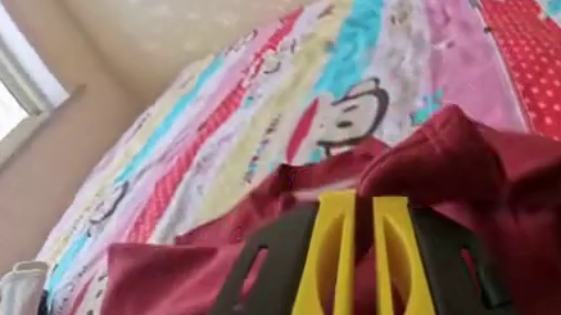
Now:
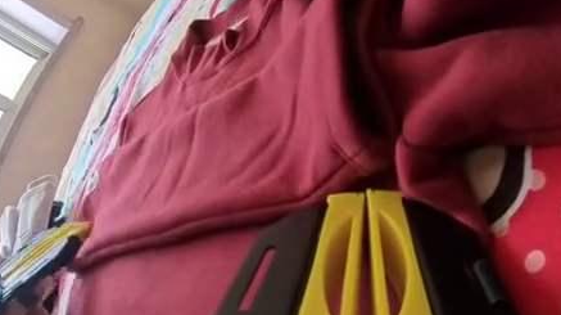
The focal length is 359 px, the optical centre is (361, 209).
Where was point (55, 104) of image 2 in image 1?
[41, 171]
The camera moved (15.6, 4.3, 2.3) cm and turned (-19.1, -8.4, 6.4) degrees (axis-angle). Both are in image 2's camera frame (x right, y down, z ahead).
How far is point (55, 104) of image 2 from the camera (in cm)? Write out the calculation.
Match in image 1: (41, 171)
Lens distortion: too large to triangulate
Estimated depth ≈ 120.9 cm
